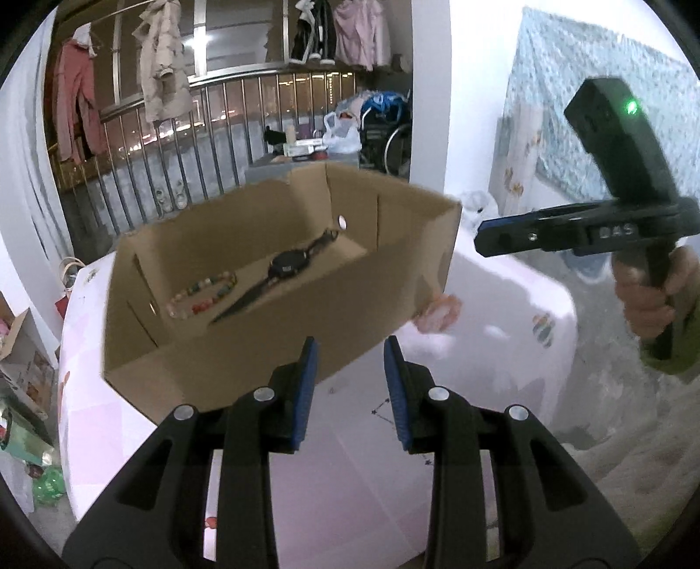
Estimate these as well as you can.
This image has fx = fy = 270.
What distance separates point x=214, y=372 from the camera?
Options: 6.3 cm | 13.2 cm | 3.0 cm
13.2 cm
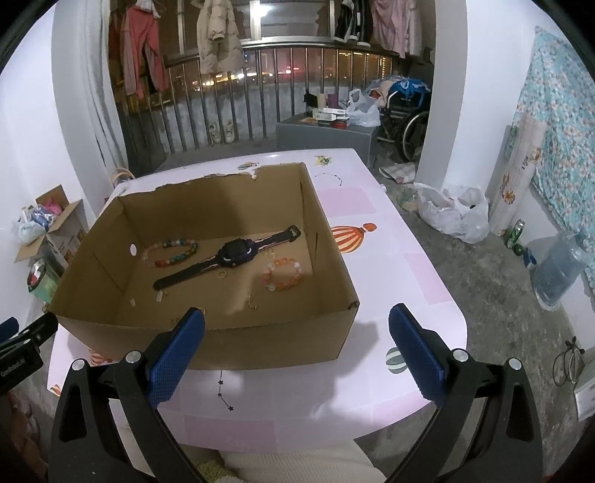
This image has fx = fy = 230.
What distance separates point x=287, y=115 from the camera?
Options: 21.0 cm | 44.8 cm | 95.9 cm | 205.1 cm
205.1 cm
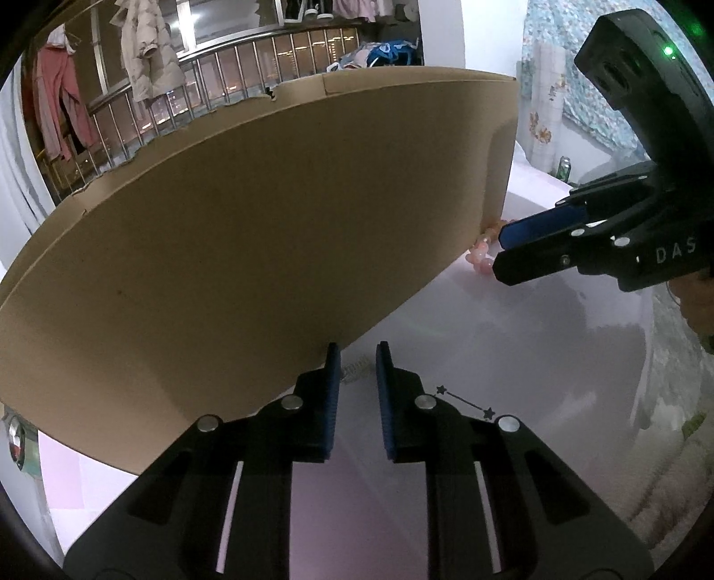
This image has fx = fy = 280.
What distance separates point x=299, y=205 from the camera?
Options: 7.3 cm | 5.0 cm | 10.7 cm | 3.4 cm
7.3 cm
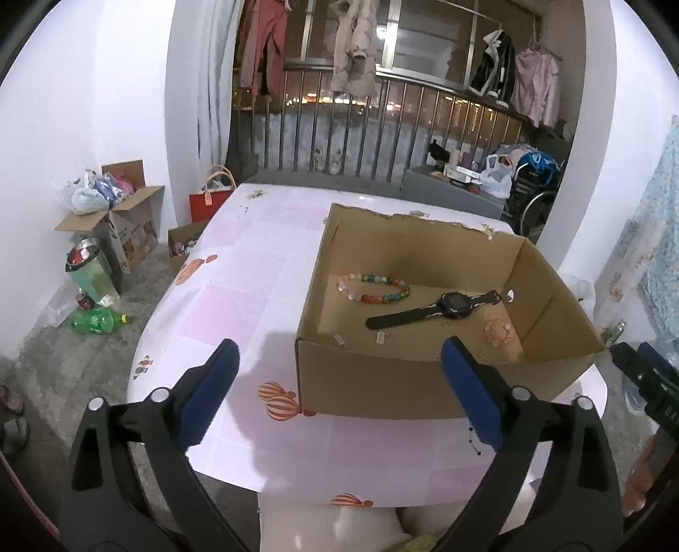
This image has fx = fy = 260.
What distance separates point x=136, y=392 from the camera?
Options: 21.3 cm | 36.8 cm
21.3 cm
